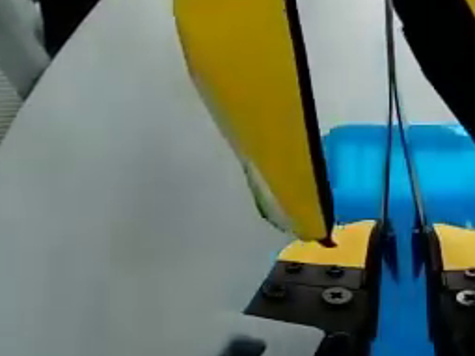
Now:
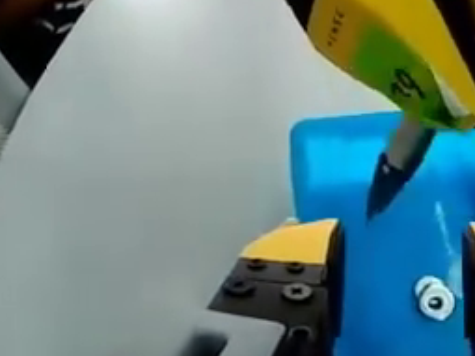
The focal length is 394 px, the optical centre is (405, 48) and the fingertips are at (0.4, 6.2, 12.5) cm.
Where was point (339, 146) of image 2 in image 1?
[379, 157]
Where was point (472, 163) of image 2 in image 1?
out of view
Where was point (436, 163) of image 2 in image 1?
out of view
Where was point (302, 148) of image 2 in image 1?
[340, 157]
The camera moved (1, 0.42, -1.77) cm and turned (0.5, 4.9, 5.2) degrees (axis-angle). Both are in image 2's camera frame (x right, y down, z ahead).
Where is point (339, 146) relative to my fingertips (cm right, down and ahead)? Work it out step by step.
Match in image 1: (379, 157)
Lens distortion: small
With the camera's turn undone = (379, 157) rotated by (-0.5, -4.9, -5.2) degrees = (355, 165)
Parallax in y = 165 − 146 = 19 px
Pixels from centre = 165 − 48 = 117 px
Depth = (focal length × move down − pixels from centre × move ahead) / parallax = (394 × 0.42 − 117 × (-1.77)) / 19 = (165.48 − (-207.09)) / 19 = 372.57 / 19 = 19.6 cm
Right of the camera ≈ -3.4 cm
Down from the camera ≈ 5.0 cm
Offset = (right, down, depth) − fingertips = (-3.4, 5.0, 19.6) − (0.4, 6.2, 12.5) = (-3.8, -1.2, 7.1) cm
Between the fingers? no
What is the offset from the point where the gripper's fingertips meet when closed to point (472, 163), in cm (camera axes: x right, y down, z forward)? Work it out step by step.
Match in image 1: out of view, so can't triangulate
Depth by eye ≈ 23.3 cm
Right of the camera ≈ 4.1 cm
Down from the camera ≈ 7.1 cm
Offset = (right, down, depth) − fingertips = (4.1, 7.1, 23.3) − (0.4, 6.2, 12.5) = (3.7, 0.9, 10.8) cm
Between the fingers? no
